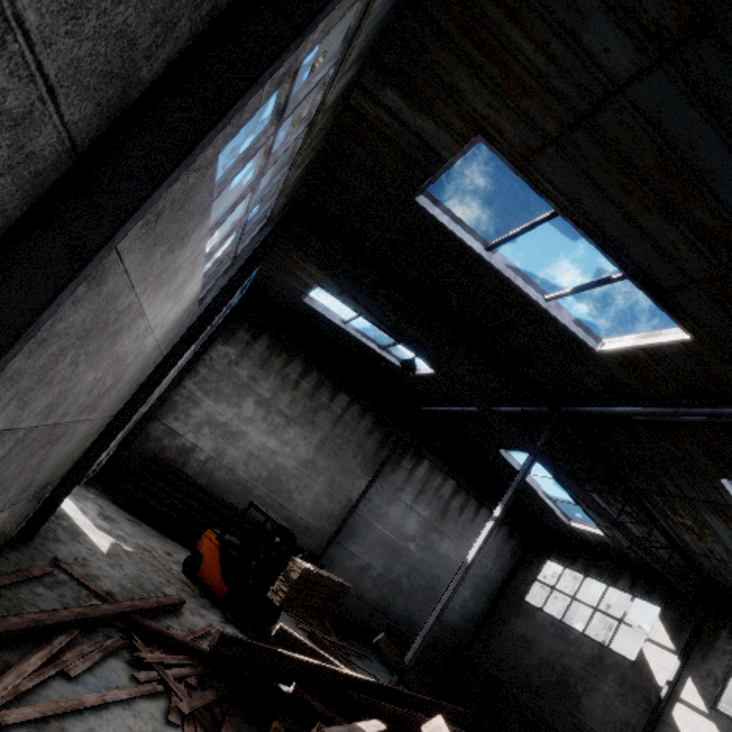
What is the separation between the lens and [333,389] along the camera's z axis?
19.0 metres

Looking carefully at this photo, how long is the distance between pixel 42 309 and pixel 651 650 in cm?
1832

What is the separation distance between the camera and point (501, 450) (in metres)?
17.7

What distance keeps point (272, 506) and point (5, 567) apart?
11062 mm

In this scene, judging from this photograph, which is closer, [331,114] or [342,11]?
[342,11]

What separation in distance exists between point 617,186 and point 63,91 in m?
5.95

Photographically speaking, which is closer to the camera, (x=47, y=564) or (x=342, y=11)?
(x=342, y=11)

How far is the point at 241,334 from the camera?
18.0 metres

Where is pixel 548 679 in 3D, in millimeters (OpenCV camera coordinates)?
(6391, 11010, 16262)

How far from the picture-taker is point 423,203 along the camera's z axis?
8.24m

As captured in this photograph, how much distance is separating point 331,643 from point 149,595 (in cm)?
757

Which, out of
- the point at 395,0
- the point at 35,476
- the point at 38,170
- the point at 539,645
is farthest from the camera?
the point at 539,645

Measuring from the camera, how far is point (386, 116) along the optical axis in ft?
23.1

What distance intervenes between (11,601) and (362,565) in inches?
550

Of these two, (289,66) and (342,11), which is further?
(342,11)

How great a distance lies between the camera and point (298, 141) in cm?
659

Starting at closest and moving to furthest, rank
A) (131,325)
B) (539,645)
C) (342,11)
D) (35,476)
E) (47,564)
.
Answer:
(342,11) → (131,325) → (35,476) → (47,564) → (539,645)

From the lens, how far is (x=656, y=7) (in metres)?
4.31

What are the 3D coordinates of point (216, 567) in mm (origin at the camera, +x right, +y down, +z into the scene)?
(-3648, 4964, 11828)

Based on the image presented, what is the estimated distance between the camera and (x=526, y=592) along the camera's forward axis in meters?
19.8

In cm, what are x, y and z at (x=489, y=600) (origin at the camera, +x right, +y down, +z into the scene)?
(534, 1019, 2052)

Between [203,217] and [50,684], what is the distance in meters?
5.37

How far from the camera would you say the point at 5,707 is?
15.3ft
